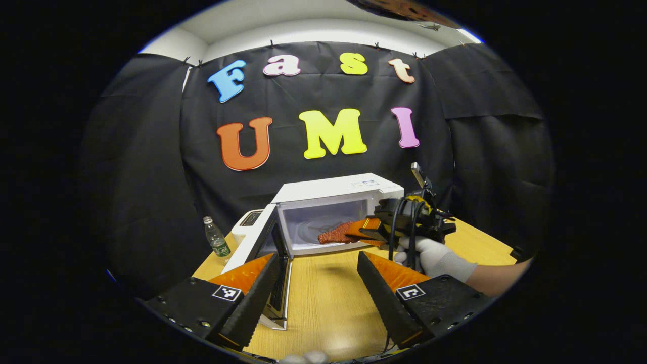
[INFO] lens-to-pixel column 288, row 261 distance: 454 mm
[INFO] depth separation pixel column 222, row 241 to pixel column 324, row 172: 400 mm
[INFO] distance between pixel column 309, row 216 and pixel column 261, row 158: 391 mm
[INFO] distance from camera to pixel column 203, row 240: 693 mm
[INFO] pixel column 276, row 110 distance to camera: 732 mm
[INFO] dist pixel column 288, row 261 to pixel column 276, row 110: 773 mm
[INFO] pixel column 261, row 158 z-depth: 749 mm
